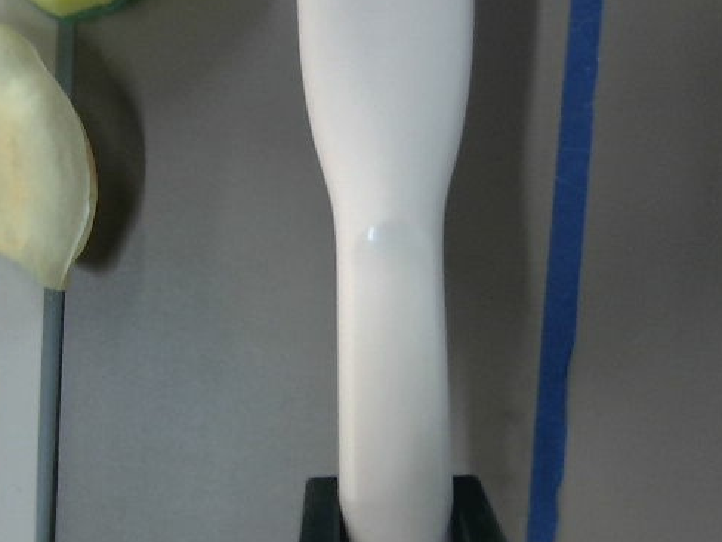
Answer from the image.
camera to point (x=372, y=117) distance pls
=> 5.3 inches.
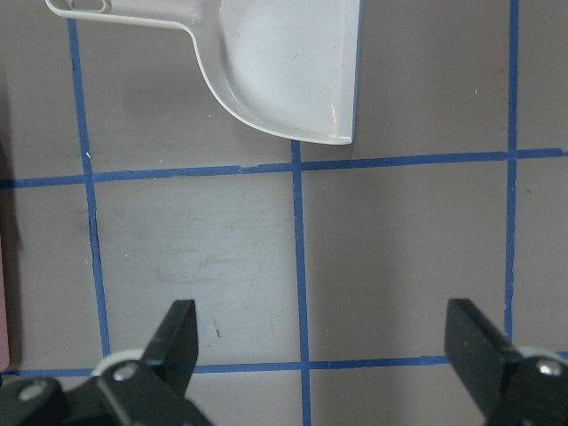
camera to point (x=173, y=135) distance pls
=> 18.3 inches.
